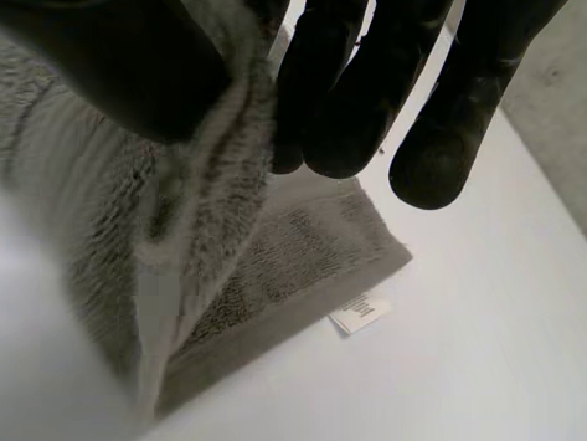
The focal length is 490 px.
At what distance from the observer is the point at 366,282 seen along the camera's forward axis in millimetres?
346

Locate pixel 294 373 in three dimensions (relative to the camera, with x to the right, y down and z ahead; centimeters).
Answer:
(0.1, 8.6, 27.8)

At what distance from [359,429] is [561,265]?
1.263 feet

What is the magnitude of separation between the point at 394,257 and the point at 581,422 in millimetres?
234

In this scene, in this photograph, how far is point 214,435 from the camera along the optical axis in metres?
0.240

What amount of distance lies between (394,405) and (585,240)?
46.1 centimetres

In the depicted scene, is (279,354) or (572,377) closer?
(279,354)

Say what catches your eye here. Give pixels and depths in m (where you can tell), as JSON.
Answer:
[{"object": "towel", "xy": [205, 204]}, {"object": "small white label", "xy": [359, 313], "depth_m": 0.326}]

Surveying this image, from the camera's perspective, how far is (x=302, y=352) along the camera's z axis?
0.287m

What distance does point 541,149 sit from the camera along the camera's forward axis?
0.653 metres

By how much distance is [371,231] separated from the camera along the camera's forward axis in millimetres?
376

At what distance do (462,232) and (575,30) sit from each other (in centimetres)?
33.4

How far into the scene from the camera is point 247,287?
0.288m

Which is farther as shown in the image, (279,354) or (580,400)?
(580,400)

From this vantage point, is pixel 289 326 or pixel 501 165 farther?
pixel 501 165

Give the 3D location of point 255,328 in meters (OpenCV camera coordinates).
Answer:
(-0.022, 0.061, 0.279)

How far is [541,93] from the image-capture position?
63.8 centimetres

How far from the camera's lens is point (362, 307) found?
331 millimetres
